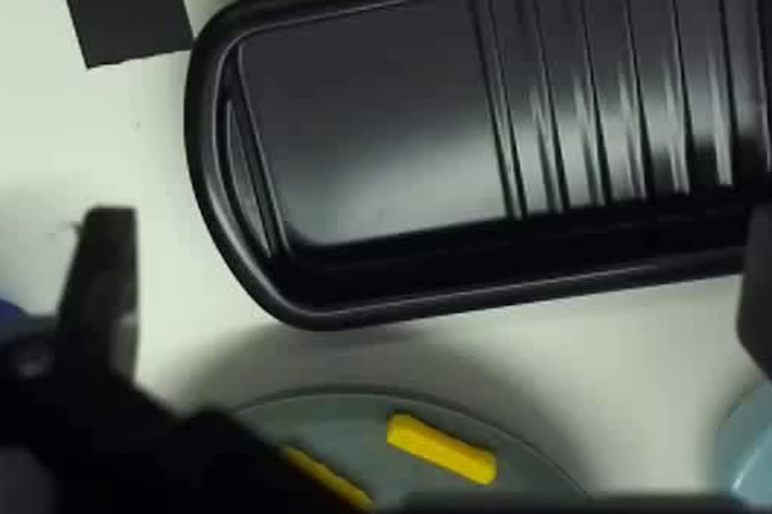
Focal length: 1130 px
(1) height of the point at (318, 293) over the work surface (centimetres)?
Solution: 2.1 cm
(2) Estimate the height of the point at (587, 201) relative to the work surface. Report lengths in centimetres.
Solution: 0.0 cm
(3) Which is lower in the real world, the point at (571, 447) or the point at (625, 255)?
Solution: the point at (571, 447)
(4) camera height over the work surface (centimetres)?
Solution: 46.2 cm
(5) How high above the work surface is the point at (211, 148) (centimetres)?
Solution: 2.4 cm
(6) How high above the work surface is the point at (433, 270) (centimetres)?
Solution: 1.5 cm
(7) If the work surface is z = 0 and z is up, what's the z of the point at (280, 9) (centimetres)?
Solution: 2.4 cm
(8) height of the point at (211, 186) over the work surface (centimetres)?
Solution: 2.5 cm
